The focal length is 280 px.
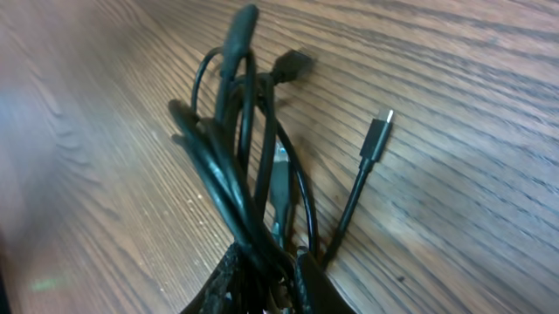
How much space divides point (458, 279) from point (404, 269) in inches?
0.93

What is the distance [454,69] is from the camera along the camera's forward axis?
150mm

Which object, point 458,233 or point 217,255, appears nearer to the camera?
point 458,233

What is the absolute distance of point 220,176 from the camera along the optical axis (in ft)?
0.265

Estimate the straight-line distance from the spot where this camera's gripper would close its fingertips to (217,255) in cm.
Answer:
12.3

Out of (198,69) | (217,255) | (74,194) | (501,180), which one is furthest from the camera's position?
(74,194)

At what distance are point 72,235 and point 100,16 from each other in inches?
10.09

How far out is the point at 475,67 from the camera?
14.6cm

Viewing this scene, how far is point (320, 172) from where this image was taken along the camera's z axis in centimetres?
17.7

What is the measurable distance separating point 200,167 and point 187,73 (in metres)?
0.190

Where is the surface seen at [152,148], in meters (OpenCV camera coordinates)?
(-0.113, -0.006, 0.255)

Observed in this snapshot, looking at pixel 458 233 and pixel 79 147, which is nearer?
pixel 458 233

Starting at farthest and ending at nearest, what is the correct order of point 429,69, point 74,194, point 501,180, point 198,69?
point 74,194
point 198,69
point 429,69
point 501,180

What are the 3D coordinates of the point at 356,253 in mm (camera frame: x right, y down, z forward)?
(45, 55, 159)

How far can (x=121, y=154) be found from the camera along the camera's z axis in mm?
275

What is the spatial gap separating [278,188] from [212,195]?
0.098m

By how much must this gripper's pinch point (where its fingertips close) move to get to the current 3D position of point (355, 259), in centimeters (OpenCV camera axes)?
(4.4, 2.3, 6.4)

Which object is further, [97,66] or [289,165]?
[97,66]

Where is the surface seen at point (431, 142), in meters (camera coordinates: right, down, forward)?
(0.082, -0.007, 0.150)

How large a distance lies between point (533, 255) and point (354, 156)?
9.1 cm

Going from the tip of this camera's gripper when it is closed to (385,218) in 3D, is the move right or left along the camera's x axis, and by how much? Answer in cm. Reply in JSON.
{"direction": "right", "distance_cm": 5.9}

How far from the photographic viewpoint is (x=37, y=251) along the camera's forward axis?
1.056ft

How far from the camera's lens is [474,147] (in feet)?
0.460

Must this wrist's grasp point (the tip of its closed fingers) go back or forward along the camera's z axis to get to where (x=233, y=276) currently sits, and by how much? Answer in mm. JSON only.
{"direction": "back", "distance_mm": 26}

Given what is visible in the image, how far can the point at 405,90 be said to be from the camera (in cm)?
16.0

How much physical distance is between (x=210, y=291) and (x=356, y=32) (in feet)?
0.564

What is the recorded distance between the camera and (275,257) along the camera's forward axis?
8.3cm
